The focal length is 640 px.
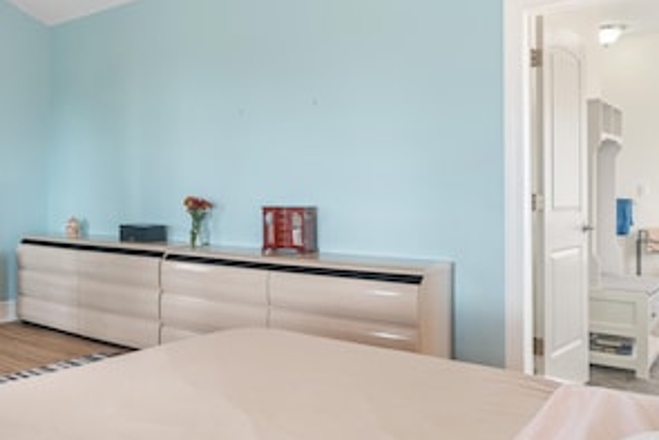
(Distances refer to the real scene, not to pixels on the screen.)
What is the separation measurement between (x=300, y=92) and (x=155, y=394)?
2.75 meters

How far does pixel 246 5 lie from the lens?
4.14 meters

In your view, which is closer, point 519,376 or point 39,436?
point 39,436

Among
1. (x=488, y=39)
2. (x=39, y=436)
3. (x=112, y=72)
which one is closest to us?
(x=39, y=436)

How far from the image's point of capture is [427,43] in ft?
11.7

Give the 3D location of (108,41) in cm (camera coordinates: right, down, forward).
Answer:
(-179, -145, 483)

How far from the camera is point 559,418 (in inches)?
59.2

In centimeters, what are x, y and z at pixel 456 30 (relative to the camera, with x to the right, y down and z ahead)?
(62, -99, 349)

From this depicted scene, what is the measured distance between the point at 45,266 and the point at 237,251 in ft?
5.55

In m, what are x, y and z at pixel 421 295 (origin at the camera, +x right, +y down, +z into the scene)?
(0.39, 0.35, 3.21)

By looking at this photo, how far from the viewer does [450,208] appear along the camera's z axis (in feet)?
11.6

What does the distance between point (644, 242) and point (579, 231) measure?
3235 mm

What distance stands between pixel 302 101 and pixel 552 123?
1351 millimetres

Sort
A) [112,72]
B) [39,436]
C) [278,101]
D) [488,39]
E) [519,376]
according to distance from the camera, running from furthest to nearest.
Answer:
[112,72]
[278,101]
[488,39]
[519,376]
[39,436]

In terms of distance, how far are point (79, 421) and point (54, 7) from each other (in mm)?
4545

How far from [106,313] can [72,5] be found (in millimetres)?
2546

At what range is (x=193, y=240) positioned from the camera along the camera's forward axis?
171 inches

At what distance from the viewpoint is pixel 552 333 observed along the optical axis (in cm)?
370

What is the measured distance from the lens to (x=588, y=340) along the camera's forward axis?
14.2 feet

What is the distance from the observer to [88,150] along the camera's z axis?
5021 millimetres

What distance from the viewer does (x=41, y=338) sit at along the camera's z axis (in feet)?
14.6

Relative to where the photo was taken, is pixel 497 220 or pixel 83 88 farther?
pixel 83 88

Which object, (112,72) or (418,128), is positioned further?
(112,72)
